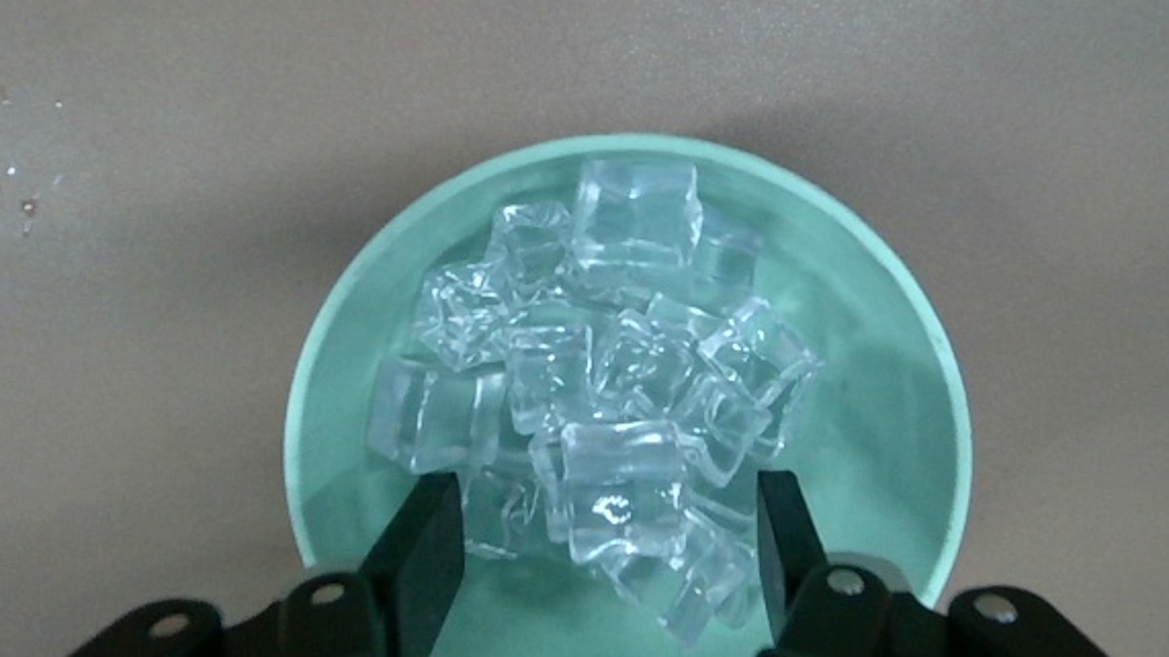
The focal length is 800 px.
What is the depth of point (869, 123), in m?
0.197
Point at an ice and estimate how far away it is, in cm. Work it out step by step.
Position in the image: (461, 314)
Edges: (416, 316), (508, 316)
Size in pixels = 508 - 416 = 92 px
Real size: about 2.0 cm
Depth = focal length * real size / size in pixels = 800 * 2.0 / 92 = 17.4 cm
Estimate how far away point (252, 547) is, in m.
0.214
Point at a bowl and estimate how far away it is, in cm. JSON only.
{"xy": [881, 453], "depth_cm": 17.1}
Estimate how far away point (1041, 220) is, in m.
0.201
